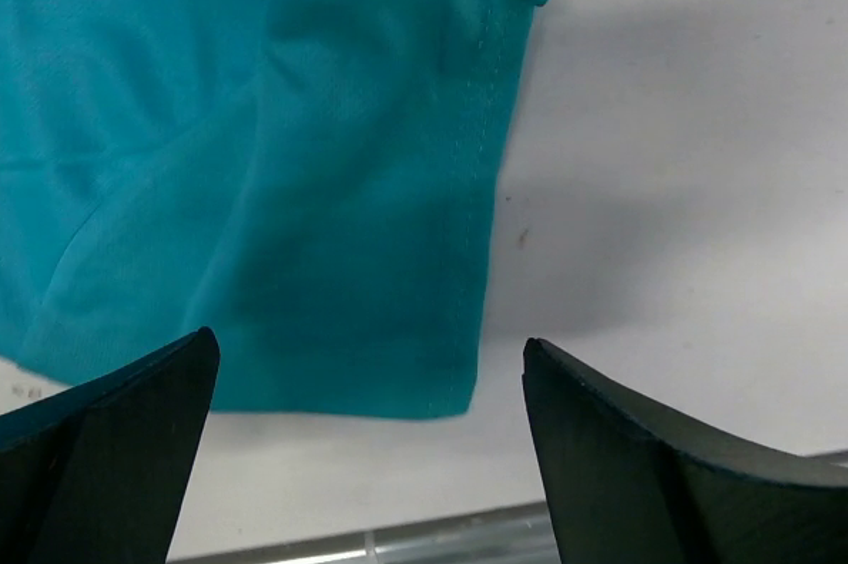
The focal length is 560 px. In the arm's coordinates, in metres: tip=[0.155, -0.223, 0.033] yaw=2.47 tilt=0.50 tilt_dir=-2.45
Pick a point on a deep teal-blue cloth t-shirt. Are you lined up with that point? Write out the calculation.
Deep teal-blue cloth t-shirt: at (231, 134)
Going straight down, the gripper lands at: (362, 307)
Gap right in the image ≈ -0.035 m
Gap up in the image ≈ 0.053 m
Image right, in the arm's axes = (cos(yaw), sin(yaw)) = (cos(2.47), sin(2.47)) = (-0.783, 0.622)
Image up, in the arm's axes = (-sin(yaw), cos(yaw)) = (-0.622, -0.783)
Move = gap right × image right + gap up × image up = -0.035 × (-0.783, 0.622) + 0.053 × (-0.622, -0.783) = (-0.006, -0.063) m
New position = tip + move = (0.155, -0.223) + (-0.006, -0.063) = (0.149, -0.286) m
Distance to move = √((-0.006)² + (-0.063)²) = 0.063 m
Lined up (within 0.02 m)? 0.063 ≥ 0.02, so no
